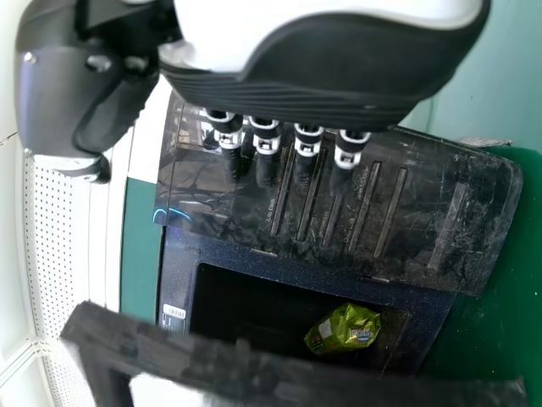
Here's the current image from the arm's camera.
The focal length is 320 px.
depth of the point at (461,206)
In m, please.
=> About 0.181 m
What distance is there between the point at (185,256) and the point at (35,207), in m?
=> About 0.627 m
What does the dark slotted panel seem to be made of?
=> Plastic
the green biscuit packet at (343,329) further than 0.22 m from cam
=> Yes
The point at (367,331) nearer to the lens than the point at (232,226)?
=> No
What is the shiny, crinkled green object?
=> A snack packet
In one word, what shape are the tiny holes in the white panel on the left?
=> Round
